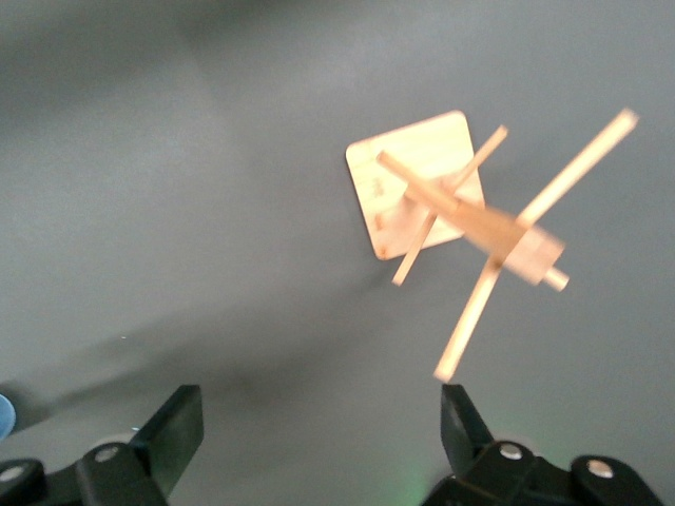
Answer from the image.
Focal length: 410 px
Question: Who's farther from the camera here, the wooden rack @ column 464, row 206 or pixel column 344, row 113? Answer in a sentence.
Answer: Pixel column 344, row 113 is further.

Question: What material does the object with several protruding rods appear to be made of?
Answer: It appears to be made of light-coloured wood.

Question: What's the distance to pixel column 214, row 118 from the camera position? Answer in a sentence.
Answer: It's about 52.4 centimeters away.

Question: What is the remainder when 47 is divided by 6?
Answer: The remainder is 5.

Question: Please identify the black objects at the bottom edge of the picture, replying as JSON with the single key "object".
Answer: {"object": "gripper fingers"}

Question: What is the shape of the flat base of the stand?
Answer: The base is square with rounded corners.

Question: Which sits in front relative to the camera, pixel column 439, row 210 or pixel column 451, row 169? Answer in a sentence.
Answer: Pixel column 439, row 210 sits closer.

